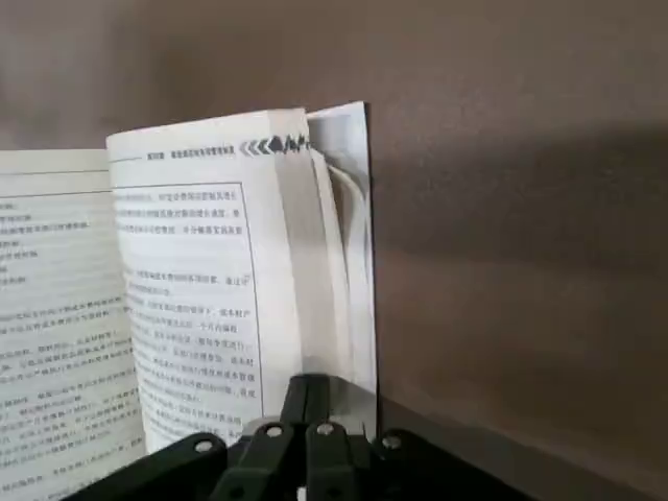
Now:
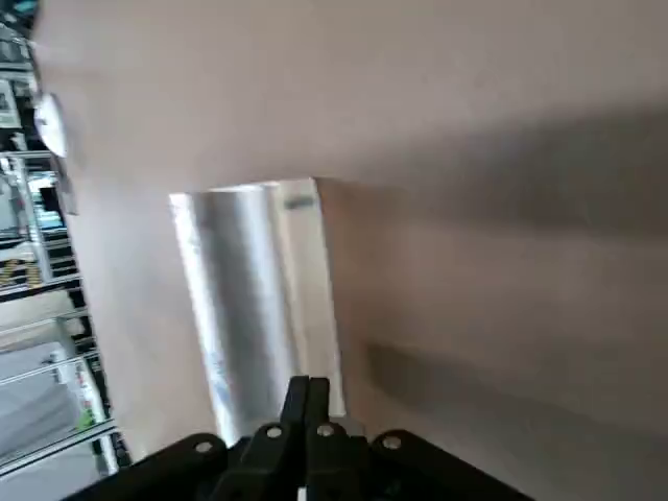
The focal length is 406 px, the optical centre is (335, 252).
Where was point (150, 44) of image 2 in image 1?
out of view
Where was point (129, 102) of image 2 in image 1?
[70, 26]
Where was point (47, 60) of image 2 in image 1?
out of view
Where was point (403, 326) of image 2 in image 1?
[527, 360]
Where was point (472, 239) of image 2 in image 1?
out of view
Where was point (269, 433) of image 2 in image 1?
on the gripper
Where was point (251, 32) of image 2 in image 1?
out of view
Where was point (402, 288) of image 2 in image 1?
[538, 297]
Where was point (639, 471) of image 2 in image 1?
out of view
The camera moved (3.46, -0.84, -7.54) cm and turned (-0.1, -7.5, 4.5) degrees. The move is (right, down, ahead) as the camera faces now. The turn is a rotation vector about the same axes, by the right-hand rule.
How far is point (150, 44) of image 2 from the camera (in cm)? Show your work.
In image 1: out of view, so can't triangulate
Depth by eye ~ 33.6 cm
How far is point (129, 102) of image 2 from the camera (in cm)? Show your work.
In image 1: (70, 26)
Lens distortion: small
Corrected for the turn = (70, 26) rotated by (0.1, 7.5, -4.5) degrees = (125, 60)
Shift in y = 60 - 102 = -42 px
Pixels from centre = 60 - 252 = -192 px
Depth = (focal length * move down - pixels from centre * move ahead) / shift = (406 * (-0.84) - (-192) * (-7.54)) / (-42) = (-341.04 - 1447.68) / (-42) = -1788.72 / (-42) = 42.6 cm
